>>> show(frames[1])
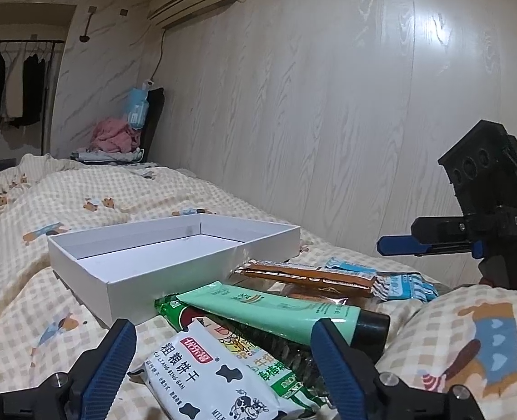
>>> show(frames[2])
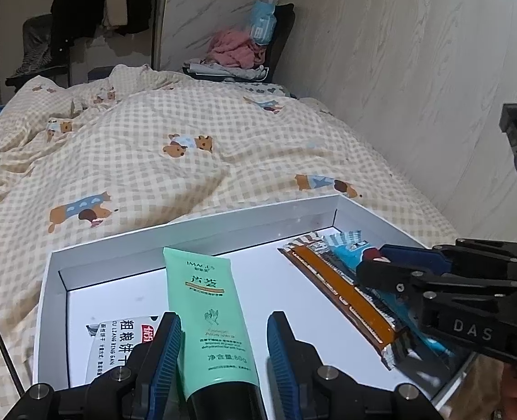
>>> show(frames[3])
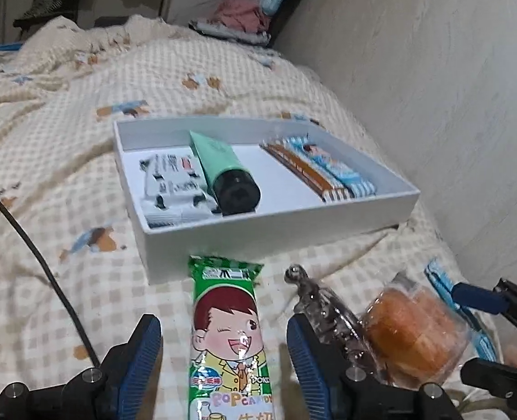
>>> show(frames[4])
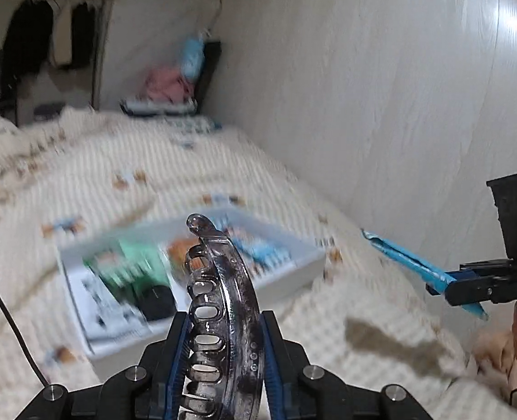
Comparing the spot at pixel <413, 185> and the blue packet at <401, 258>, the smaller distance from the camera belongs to the blue packet at <401, 258>.
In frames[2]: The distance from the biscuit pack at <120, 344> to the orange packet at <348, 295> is 14 cm.
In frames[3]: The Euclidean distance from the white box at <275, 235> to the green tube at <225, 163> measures 8 cm.
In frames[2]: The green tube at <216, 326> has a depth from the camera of 13 cm.
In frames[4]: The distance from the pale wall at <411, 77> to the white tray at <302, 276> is 74 cm.
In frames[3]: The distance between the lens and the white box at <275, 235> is 17 cm.
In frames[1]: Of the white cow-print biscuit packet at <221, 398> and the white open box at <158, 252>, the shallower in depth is the white cow-print biscuit packet.
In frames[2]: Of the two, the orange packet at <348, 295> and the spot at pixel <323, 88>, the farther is the spot at pixel <323, 88>.
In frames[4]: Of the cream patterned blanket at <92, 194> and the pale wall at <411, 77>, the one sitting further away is the pale wall.
